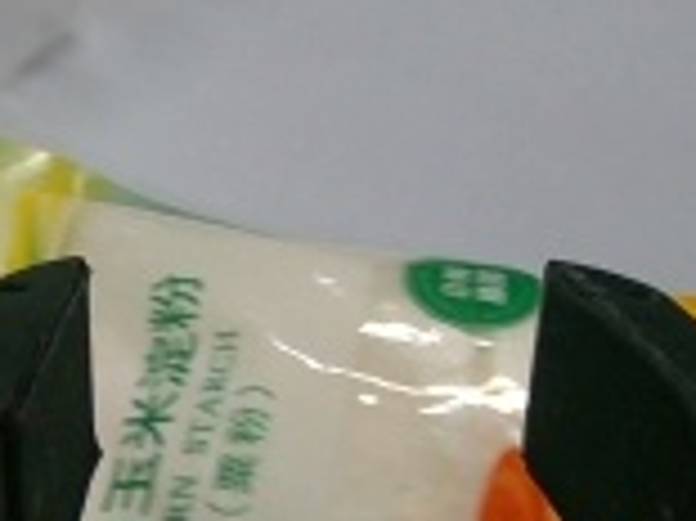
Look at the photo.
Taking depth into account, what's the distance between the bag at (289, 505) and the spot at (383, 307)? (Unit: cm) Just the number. 4.0
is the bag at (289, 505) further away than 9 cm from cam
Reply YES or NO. YES
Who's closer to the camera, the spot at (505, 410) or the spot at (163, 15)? spot at (505, 410)
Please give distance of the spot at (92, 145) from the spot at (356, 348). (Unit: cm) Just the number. 12.3
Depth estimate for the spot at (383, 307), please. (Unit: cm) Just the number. 17.4
